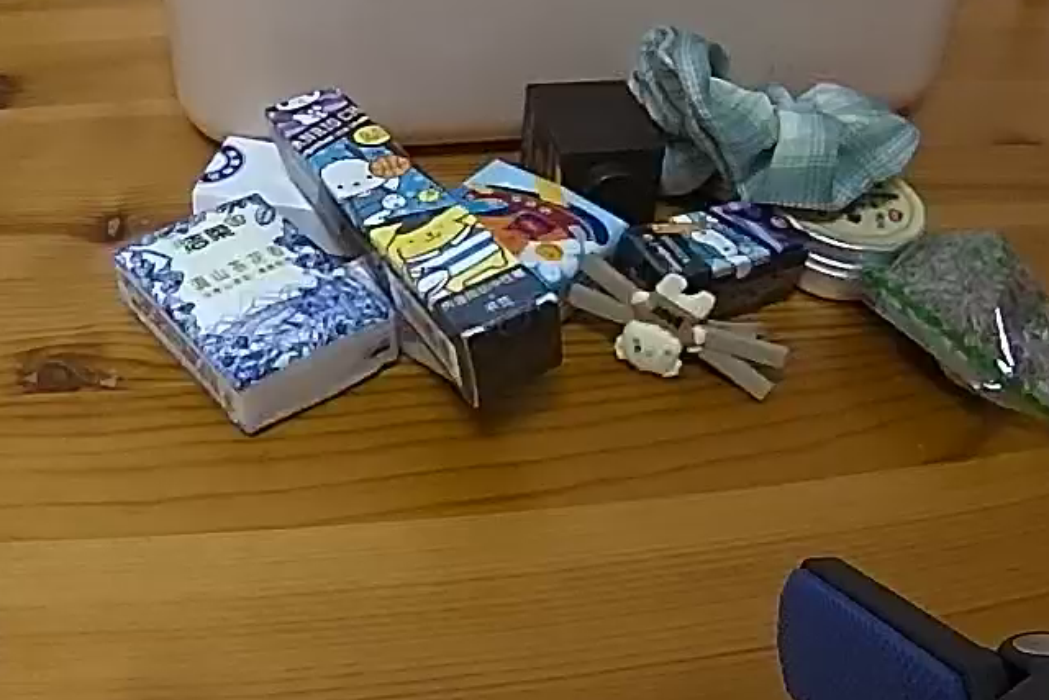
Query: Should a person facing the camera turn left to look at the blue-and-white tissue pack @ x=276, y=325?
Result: No.
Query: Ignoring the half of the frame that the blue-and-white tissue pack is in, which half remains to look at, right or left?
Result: Right.
